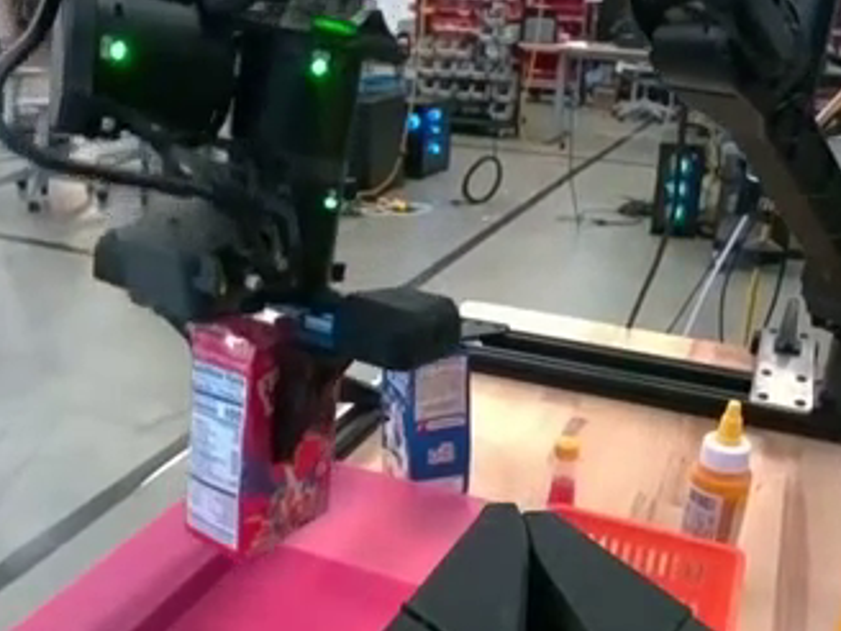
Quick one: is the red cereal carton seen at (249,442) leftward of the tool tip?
Yes
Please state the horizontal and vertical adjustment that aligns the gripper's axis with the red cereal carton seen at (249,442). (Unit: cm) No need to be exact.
The gripper should go 11 cm to the left and 11 cm down.
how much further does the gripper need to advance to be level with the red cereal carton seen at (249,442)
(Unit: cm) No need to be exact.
Roughly 28 cm ahead of the tips.
